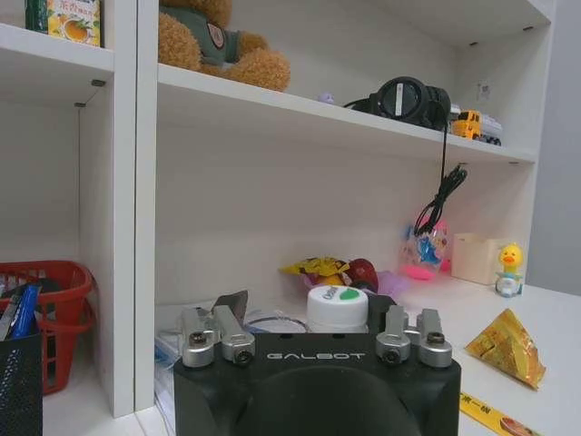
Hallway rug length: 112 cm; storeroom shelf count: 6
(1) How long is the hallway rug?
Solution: 112 cm
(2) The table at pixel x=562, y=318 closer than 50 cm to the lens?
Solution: No.
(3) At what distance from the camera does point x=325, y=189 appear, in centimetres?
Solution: About 80.1 cm.
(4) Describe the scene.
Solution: A black gripper labelled GALBOT is in front of a white desk with shelves above it. A teddy bear, black headphones and a toy truck sit on the upper shelf. Below are a red basket, snack packets, a white-lidded container and a yellow duck figure.
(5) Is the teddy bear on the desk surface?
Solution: No, the teddy bear is sitting on the upper shelf.
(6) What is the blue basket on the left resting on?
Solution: The basket on the left is red, not blue, and it rests on a white surface.
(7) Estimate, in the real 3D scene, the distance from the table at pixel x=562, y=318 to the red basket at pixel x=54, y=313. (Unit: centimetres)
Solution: Best guess: 84.5 cm.
